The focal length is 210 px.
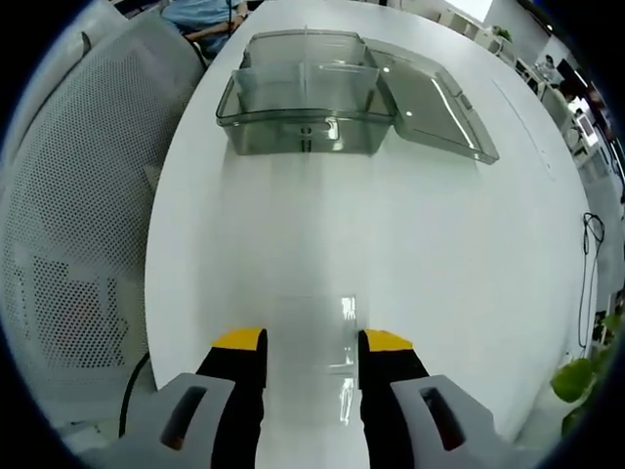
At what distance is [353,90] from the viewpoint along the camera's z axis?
0.132 metres

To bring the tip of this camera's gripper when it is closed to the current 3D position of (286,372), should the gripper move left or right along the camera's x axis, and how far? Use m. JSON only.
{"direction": "left", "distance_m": 0.021}

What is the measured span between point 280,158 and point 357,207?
0.222ft

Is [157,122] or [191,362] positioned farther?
[157,122]

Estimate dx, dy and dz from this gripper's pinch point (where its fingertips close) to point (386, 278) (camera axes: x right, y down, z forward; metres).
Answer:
(0.043, -0.036, 0.002)

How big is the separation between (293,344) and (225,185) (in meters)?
0.121

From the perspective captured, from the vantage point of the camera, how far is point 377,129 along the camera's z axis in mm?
113

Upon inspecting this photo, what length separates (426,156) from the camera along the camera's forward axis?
151 mm

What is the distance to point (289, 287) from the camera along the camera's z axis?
0.412 feet

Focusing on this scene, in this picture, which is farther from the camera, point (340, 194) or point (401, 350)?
point (340, 194)

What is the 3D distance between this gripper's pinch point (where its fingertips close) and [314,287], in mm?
32

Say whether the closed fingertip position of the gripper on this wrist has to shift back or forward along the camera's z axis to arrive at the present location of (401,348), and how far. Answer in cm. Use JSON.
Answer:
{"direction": "back", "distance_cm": 4.8}

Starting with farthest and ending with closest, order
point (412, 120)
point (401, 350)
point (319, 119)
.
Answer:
point (412, 120), point (319, 119), point (401, 350)

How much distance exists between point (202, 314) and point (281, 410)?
87mm

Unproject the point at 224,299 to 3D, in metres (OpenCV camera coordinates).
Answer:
(-0.058, 0.039, 0.123)

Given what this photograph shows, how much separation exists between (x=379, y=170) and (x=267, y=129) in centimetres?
8.6

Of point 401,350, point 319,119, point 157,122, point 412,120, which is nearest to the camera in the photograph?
point 401,350

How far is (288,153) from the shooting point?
0.146m

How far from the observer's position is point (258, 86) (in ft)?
0.407

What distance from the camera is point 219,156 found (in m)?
0.147

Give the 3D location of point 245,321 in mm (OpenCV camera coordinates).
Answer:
(-43, 53, 120)

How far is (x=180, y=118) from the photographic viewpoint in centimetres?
16.9

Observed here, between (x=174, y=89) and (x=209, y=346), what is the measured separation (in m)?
0.278

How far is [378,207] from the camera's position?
0.455ft

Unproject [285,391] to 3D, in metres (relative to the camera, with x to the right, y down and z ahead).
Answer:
(-0.018, 0.101, 0.109)

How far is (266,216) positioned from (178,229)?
7.1 centimetres

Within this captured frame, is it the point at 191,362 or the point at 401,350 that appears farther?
the point at 191,362
